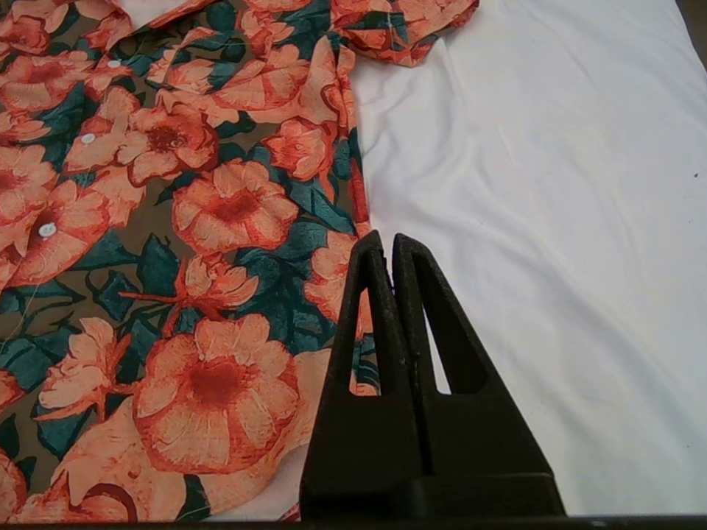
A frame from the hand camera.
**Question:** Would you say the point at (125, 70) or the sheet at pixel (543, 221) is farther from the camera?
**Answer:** The point at (125, 70)

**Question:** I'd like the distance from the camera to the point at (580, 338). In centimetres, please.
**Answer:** 30.1 cm

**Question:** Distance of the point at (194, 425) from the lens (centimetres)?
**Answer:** 28.7 cm

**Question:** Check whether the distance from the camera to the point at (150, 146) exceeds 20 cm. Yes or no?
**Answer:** Yes

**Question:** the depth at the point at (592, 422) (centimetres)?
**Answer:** 27.8 cm

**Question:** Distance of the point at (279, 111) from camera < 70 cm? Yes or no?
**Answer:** Yes

